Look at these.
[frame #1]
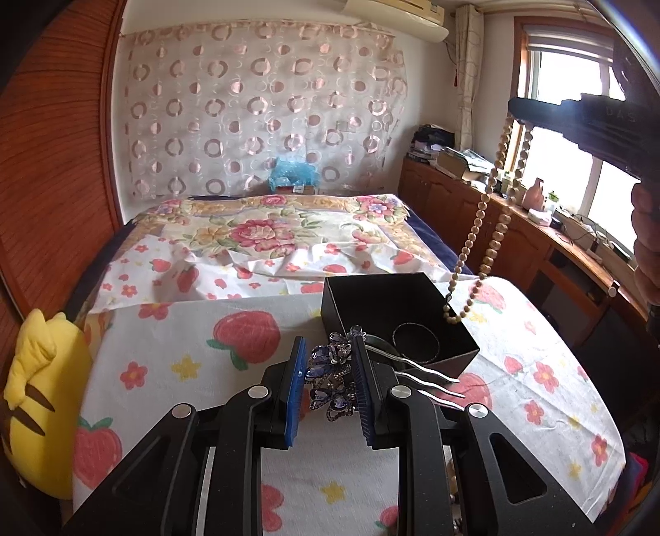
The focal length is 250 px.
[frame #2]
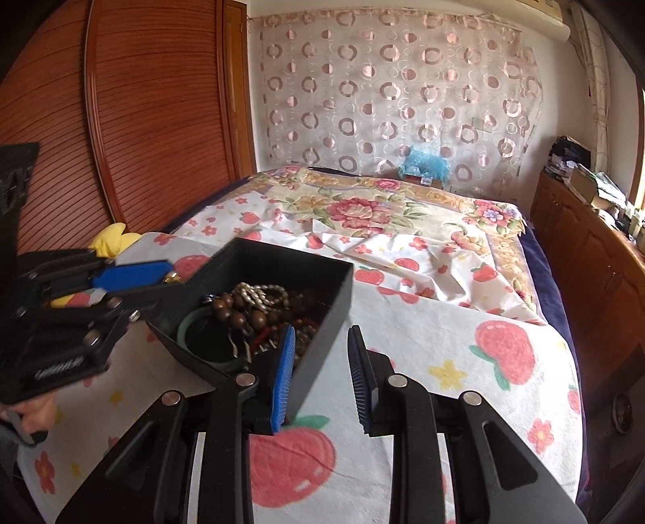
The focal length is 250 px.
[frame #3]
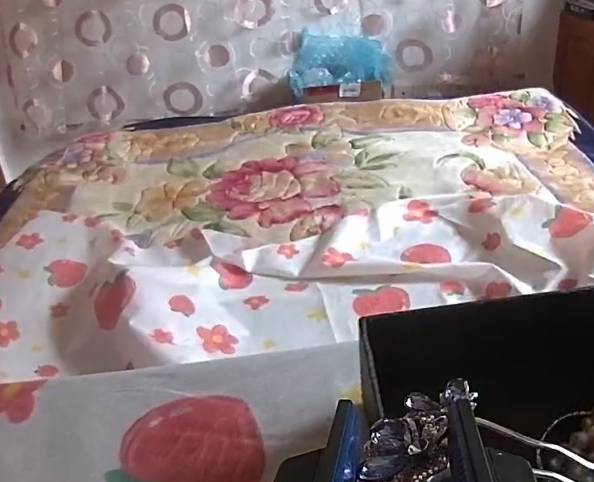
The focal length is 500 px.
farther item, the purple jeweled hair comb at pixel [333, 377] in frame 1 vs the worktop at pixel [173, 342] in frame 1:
worktop
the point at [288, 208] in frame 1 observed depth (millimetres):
1235
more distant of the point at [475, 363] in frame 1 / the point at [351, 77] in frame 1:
point at [351, 77] in frame 1
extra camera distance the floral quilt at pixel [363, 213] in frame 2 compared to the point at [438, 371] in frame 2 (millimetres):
816
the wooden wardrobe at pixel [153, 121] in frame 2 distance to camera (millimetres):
674
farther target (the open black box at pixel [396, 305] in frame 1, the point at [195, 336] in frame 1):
open black box at pixel [396, 305] in frame 1
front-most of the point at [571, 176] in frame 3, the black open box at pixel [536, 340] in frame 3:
black open box at pixel [536, 340] in frame 3
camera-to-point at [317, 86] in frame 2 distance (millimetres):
1563
